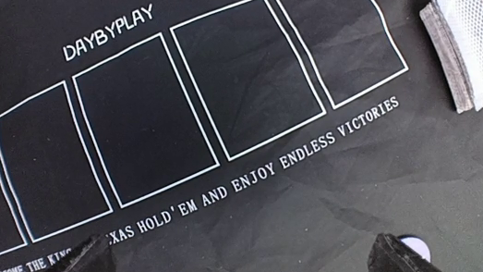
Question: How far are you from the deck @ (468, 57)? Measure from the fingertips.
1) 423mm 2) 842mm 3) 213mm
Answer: 3

